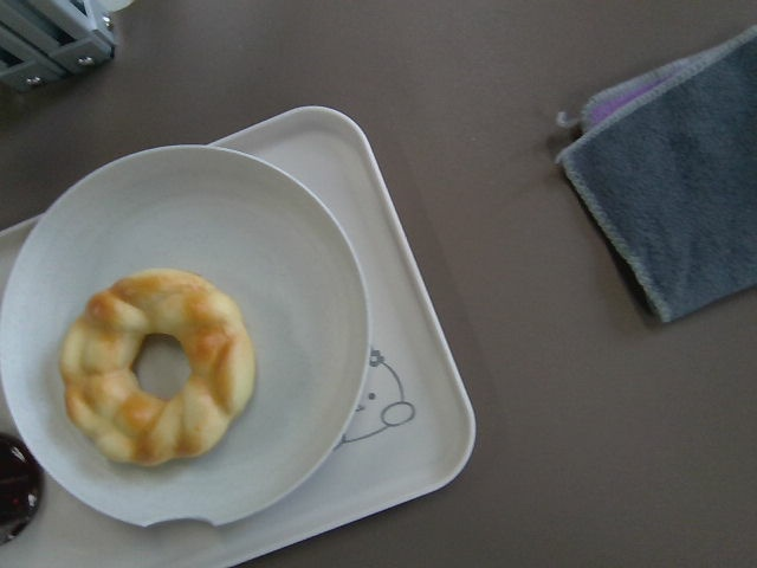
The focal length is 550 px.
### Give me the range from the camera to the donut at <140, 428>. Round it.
28 cm

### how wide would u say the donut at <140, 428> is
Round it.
10 cm

